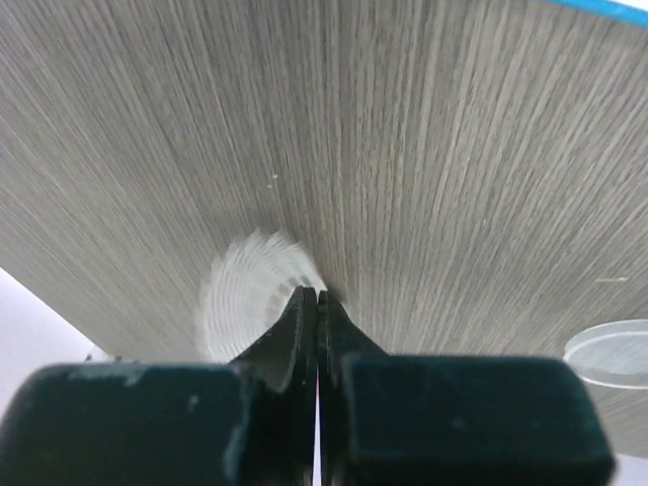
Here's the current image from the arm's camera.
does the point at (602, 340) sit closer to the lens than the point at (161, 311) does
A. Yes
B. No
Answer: A
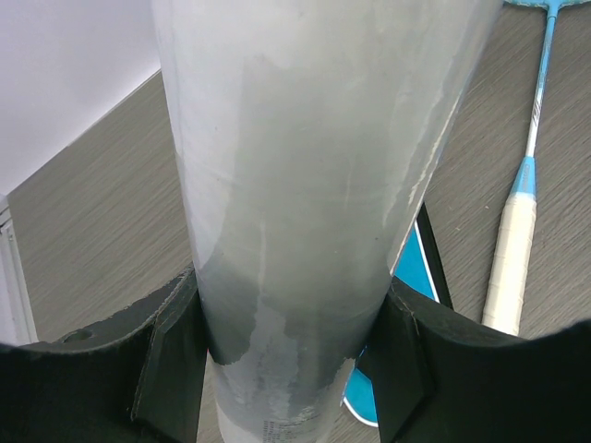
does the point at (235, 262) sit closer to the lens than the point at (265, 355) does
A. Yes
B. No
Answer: A
